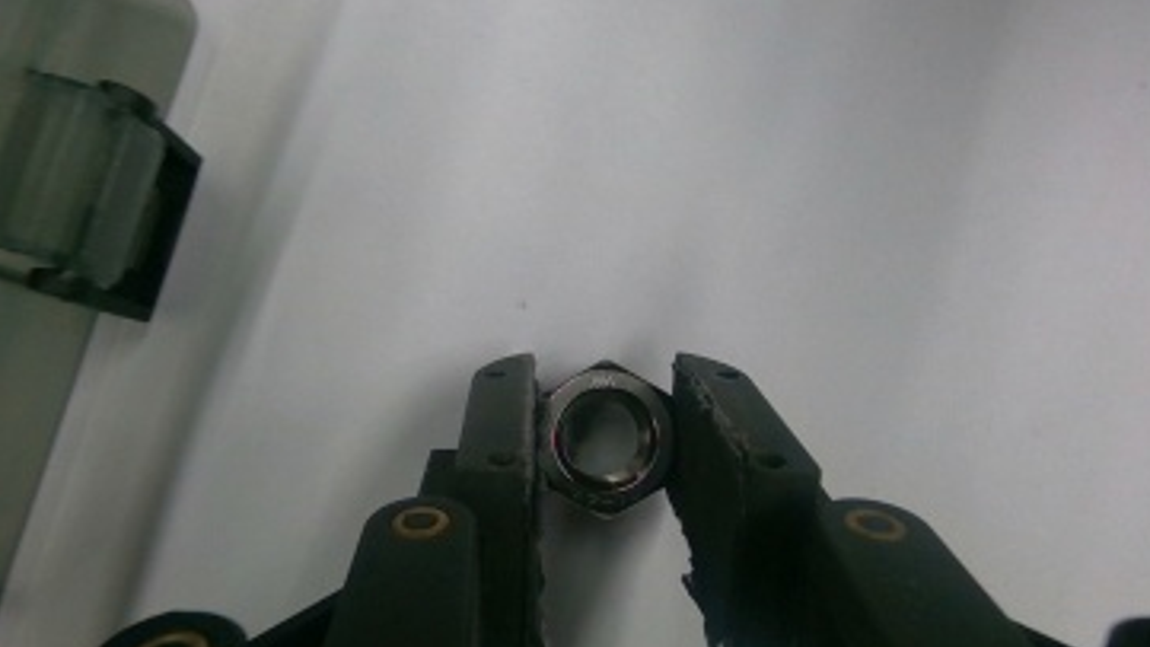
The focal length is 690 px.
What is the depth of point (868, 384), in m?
0.12
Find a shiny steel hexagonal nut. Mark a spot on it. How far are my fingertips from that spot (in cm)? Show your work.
Where the fingertips would meet: at (603, 416), depth ~ 11.4 cm
Shiny steel hexagonal nut: at (606, 438), depth ~ 9.5 cm
Ahead = object depth - fingertip depth = 9.5 - 11.4 = -1.9 cm
Right of the fingertips ~ -0.1 cm
Down from the fingertips ~ 0.2 cm
Total distance = sqrt(ahead**2 + right**2 + down**2) = sqrt((-1.9)**2 + (-0.1)**2 + 0.2**2) = 1.9 cm
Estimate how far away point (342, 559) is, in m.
0.11
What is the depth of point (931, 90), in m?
0.13
